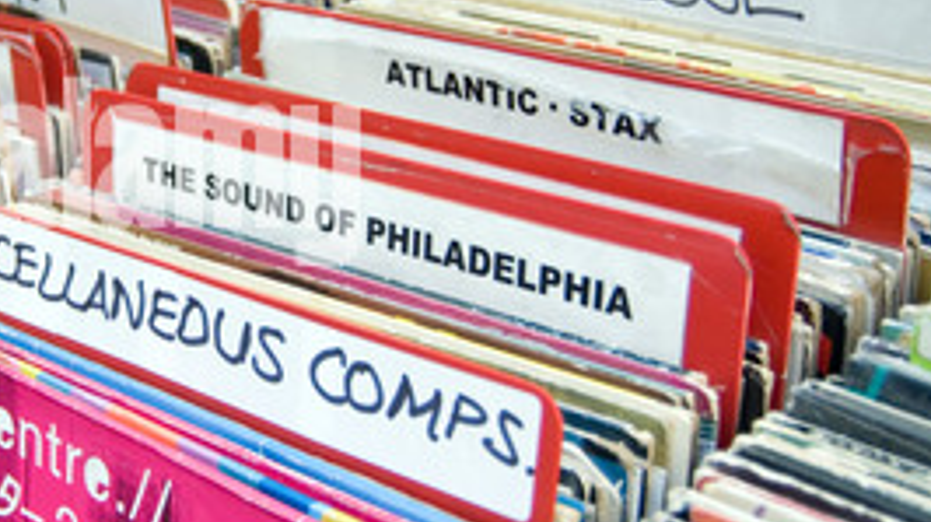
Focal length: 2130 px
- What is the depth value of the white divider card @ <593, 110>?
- That's 37.0 inches.
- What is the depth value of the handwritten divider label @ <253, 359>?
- That's 33.4 inches.
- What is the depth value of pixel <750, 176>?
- That's 35.5 inches.
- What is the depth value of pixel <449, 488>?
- That's 31.7 inches.
